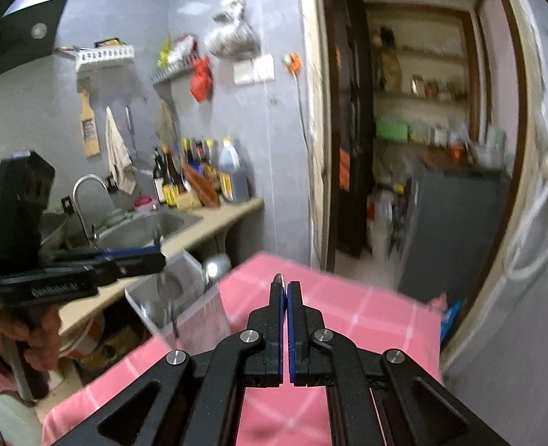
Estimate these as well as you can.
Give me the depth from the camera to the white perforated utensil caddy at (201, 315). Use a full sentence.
The white perforated utensil caddy at (201, 315) lies at roughly 29.5 centimetres from the camera.

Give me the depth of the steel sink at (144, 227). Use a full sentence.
The steel sink at (144, 227) lies at roughly 92.1 centimetres from the camera.

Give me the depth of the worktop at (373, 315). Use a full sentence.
The worktop at (373, 315) lies at roughly 36.8 centimetres from the camera.

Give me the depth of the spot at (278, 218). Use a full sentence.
The spot at (278, 218) lies at roughly 92.6 centimetres from the camera.

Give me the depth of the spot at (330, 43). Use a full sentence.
The spot at (330, 43) lies at roughly 59.3 centimetres from the camera.

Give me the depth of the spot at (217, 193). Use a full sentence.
The spot at (217, 193) lies at roughly 97.2 centimetres from the camera.

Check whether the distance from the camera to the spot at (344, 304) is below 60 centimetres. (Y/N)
Y

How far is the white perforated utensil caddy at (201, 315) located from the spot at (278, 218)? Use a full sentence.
The distance from the white perforated utensil caddy at (201, 315) to the spot at (278, 218) is 65.7 centimetres.

